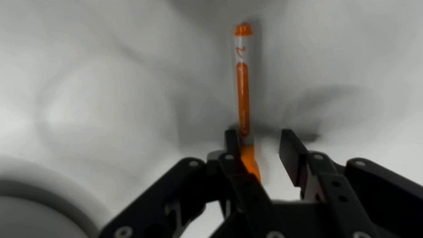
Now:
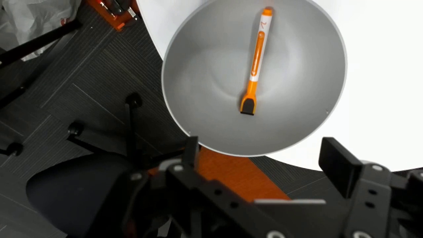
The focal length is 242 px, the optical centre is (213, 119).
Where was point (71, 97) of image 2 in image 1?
out of view
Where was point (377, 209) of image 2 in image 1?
on the gripper
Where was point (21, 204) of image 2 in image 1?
out of view
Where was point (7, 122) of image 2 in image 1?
out of view
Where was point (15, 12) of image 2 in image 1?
out of view
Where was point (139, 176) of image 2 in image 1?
on the gripper
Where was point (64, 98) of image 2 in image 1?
out of view
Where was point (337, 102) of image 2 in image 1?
out of view
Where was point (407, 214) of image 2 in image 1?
on the gripper
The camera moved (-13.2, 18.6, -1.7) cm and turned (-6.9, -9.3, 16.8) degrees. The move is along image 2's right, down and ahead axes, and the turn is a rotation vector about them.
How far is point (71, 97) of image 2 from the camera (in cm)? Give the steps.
In image 1: out of view, so can't triangulate
Depth by eye ≈ 123.9 cm
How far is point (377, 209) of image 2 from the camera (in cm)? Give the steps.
In image 1: it moves with the camera, so can't triangulate
Depth by eye ≈ 8.3 cm
